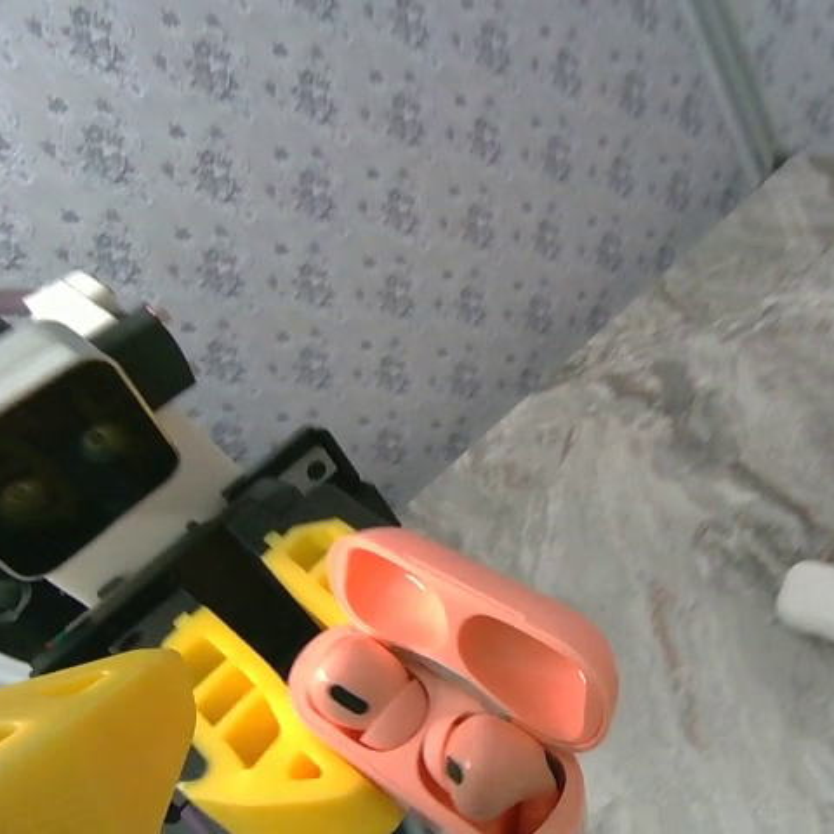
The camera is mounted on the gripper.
The pink earbud at <365, 694> is approximately 20 millimeters in width.
The depth of the salmon-pink case at <489, 647> is 116 millimeters.
